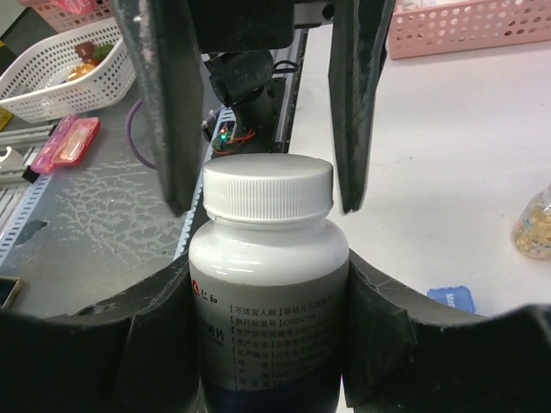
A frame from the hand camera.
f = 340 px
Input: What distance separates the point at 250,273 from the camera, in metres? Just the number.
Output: 0.085
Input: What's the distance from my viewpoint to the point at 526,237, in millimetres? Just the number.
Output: 328
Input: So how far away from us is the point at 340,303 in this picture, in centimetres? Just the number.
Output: 10.1
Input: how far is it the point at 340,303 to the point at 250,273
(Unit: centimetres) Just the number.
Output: 3.3
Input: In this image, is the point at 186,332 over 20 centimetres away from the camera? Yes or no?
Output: no
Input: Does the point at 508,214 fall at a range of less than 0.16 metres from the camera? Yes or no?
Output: no
